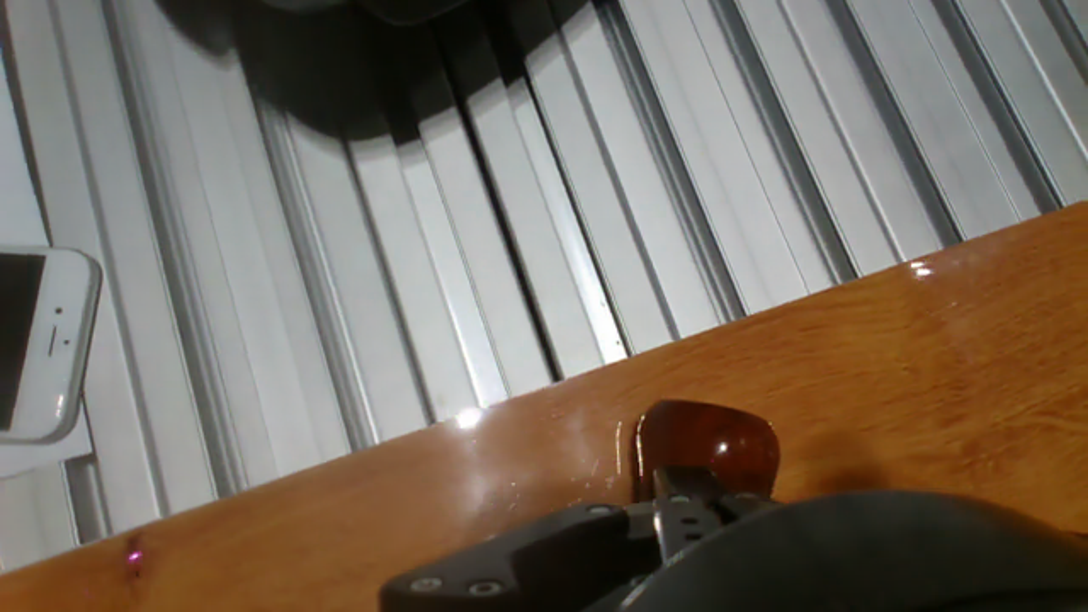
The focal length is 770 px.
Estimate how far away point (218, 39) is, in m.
0.297
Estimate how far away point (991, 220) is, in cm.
29.6
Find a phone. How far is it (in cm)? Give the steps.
Pixel: (51, 277)
Endpoints: (50, 249), (50, 441)
Size in the image = 441 - 249 = 192 px
True size: about 6.6 cm
Distance from the camera = focal length * true size / size in the image = 770 * 6.6 / 192 = 26.5 cm
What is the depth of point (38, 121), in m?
0.284
